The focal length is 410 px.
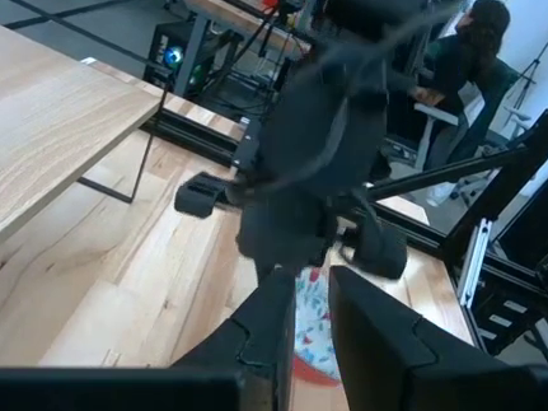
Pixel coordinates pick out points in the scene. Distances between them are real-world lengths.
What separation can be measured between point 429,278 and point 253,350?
67.5 centimetres

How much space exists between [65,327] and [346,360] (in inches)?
13.55

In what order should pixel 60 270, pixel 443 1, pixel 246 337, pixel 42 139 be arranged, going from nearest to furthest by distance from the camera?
pixel 246 337 < pixel 443 1 < pixel 42 139 < pixel 60 270

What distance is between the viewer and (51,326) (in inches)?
13.97

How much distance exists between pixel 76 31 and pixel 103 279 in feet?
9.612

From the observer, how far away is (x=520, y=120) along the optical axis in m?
3.727

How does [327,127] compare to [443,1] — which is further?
[443,1]

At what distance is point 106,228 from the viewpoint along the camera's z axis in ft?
1.559

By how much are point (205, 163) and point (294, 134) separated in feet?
1.604

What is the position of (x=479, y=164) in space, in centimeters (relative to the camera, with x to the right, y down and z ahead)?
(32.2, -6.3, 63.9)

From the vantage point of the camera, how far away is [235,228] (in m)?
0.575

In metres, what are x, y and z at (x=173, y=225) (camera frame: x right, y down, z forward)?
(-0.128, 0.026, 0.527)

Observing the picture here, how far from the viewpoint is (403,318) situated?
0.074 meters

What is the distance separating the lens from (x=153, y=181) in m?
0.585

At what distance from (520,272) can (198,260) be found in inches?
25.05

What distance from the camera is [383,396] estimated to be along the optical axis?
0.223ft

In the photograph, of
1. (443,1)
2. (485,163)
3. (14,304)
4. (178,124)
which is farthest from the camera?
(178,124)

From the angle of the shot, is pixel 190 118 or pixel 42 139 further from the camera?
pixel 190 118

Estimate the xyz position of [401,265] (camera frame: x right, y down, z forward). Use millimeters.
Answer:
(94, 44, 301)

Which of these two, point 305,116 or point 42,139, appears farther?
point 42,139

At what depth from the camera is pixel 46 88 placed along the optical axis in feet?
1.227

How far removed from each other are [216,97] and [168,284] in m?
2.345

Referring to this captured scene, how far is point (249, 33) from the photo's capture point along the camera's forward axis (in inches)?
71.86
